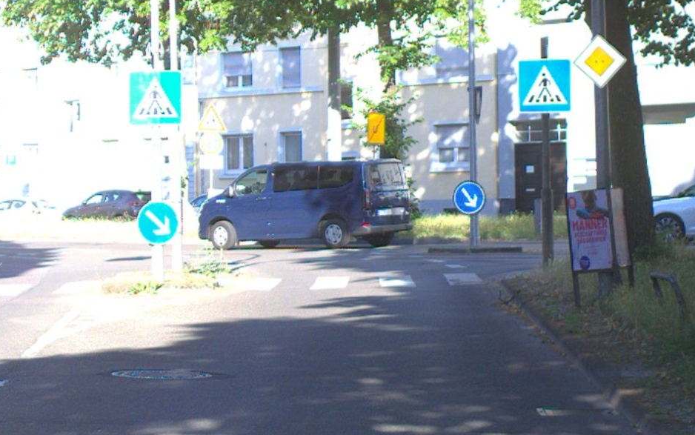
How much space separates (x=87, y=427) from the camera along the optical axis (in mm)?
15399

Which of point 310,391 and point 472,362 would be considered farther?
point 472,362

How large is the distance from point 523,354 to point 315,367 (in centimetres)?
267

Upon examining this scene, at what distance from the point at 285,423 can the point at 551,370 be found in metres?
5.14

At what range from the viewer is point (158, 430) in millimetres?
15442

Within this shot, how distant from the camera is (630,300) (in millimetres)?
26735

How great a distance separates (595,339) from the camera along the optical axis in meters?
22.8

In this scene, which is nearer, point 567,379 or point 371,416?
point 371,416

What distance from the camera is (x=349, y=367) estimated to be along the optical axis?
20.7m

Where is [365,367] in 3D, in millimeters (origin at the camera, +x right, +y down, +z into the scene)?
(149, 1218, 20739)

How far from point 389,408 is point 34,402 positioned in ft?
7.83

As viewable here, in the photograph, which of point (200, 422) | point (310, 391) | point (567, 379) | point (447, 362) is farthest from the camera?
point (447, 362)

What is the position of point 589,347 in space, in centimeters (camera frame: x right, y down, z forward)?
(209, 111, 2207)

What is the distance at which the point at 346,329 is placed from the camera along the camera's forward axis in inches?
1027

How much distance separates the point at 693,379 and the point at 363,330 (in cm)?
845

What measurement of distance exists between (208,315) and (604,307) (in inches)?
173

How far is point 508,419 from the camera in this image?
16554 mm

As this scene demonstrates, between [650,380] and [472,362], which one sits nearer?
[650,380]

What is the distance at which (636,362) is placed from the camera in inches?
787

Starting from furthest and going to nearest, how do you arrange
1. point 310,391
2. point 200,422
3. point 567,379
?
point 567,379 > point 310,391 > point 200,422

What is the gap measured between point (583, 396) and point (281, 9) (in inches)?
2146

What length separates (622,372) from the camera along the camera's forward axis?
63.8ft

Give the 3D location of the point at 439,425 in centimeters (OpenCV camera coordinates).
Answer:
(58, 130, 1601)
